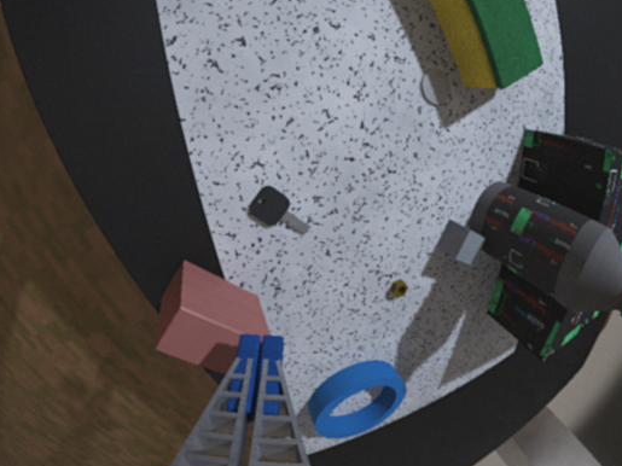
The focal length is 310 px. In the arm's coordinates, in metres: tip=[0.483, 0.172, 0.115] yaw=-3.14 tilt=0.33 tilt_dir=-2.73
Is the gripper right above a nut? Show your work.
Nut: pixel (400, 290)
Spot straight below the gripper: (241, 267)
Gap right in the image: about 0.125 m
Gap up in the image: about -0.038 m
Image right, in the arm's axes = (cos(yaw), sin(yaw)) = (cos(-3.14), sin(-3.14)) = (-1.000, -0.002)
Image up, in the arm's axes = (-sin(yaw), cos(yaw)) = (0.002, -1.000)
Move = gap right * image right + gap up * image up = 0.125 * (-1.000, -0.002) + (-0.038) * (0.002, -1.000) = (-0.125, 0.038) m
Goal = tip + move = (0.483, 0.172) + (-0.125, 0.038) = (0.358, 0.210) m
Distance to move = sqrt((-0.125)^2 + 0.038^2) = 0.131 m
Lined up (within 0.02 m)? 0.131 >= 0.02, so no
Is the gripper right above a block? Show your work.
Block: pixel (207, 319)
Spot straight below the gripper: (241, 267)
Gap right in the image: about -0.024 m
Gap up in the image: about 0.001 m
Image right, in the arm's axes = (cos(yaw), sin(yaw)) = (cos(-3.14), sin(-3.14)) = (-1.000, -0.002)
Image up, in the arm's axes = (-sin(yaw), cos(yaw)) = (0.002, -1.000)
Move = gap right * image right + gap up * image up = -0.024 * (-1.000, -0.002) + 0.001 * (0.002, -1.000) = (0.024, -0.001) m
Goal = tip + move = (0.483, 0.172) + (0.024, -0.001) = (0.507, 0.171) m
Distance to move = sqrt(0.024^2 + (-0.001)^2) = 0.024 m
Lined up (within 0.02 m)? 0.024 >= 0.02, so no
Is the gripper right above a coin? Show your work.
Coin: pixel (435, 86)
Spot straight below the gripper: (241, 267)
Gap right in the image: about 0.132 m
Gap up in the image: about 0.121 m
Image right, in the arm's axes = (cos(yaw), sin(yaw)) = (cos(-3.14), sin(-3.14)) = (-1.000, -0.002)
Image up, in the arm's axes = (-sin(yaw), cos(yaw)) = (0.002, -1.000)
Move = gap right * image right + gap up * image up = 0.132 * (-1.000, -0.002) + 0.121 * (0.002, -1.000) = (-0.132, -0.121) m
Goal = tip + move = (0.483, 0.172) + (-0.132, -0.121) = (0.351, 0.051) m
Distance to move = sqrt((-0.132)^2 + (-0.121)^2) = 0.179 m
Lined up (within 0.02 m)? 0.179 >= 0.02, so no
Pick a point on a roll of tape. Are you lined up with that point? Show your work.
Roll of tape: pixel (349, 385)
Spot straight below the gripper: (241, 267)
Gap right in the image: about 0.082 m
Gap up in the image: about -0.120 m
Image right, in the arm's axes = (cos(yaw), sin(yaw)) = (cos(-3.14), sin(-3.14)) = (-1.000, -0.002)
Image up, in the arm's axes = (-sin(yaw), cos(yaw)) = (0.002, -1.000)
Move = gap right * image right + gap up * image up = 0.082 * (-1.000, -0.002) + (-0.120) * (0.002, -1.000) = (-0.082, 0.120) m
Goal = tip + move = (0.483, 0.172) + (-0.082, 0.120) = (0.401, 0.292) m
Distance to move = sqrt((-0.082)^2 + 0.120^2) = 0.145 m
Lined up (within 0.02 m)? 0.145 >= 0.02, so no
